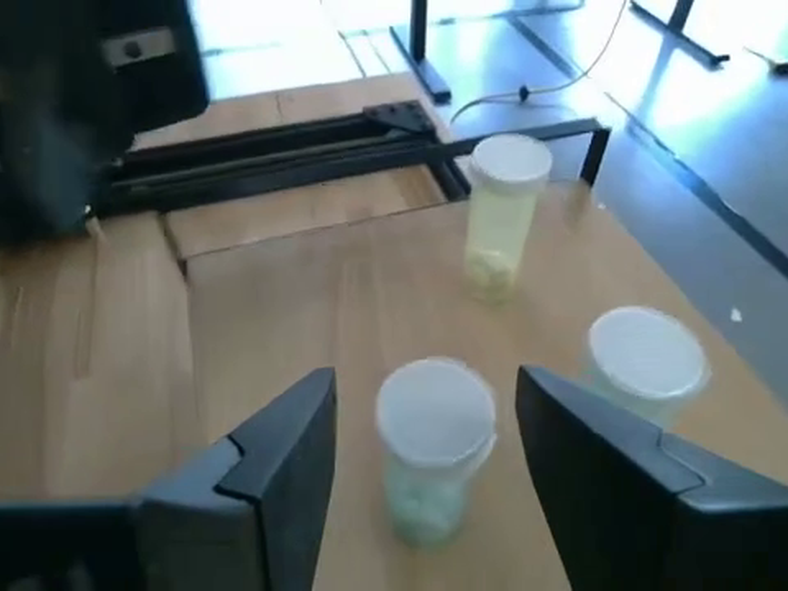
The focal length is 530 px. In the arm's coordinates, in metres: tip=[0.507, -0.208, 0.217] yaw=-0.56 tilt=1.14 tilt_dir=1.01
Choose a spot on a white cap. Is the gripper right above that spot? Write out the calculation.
White cap: pixel (645, 352)
Going straight down, the gripper lands at: (434, 417)
Offset right in the image: about 0.051 m
Offset up in the image: about 0.017 m
Image right, in the arm's axes = (cos(yaw), sin(yaw)) = (cos(-0.56), sin(-0.56)) = (0.847, -0.531)
Image up, in the arm's axes = (-sin(yaw), cos(yaw)) = (0.531, 0.847)
Move = offset right * image right + offset up * image up = 0.051 * (0.847, -0.531) + 0.017 * (0.531, 0.847) = (0.052, -0.013) m
New position = tip + move = (0.507, -0.208) + (0.052, -0.013) = (0.559, -0.221) m
Length of the move = sqrt(0.052^2 + (-0.013)^2) = 0.054 m
Lined up (within 0.02 m)? 0.054 >= 0.02, so no
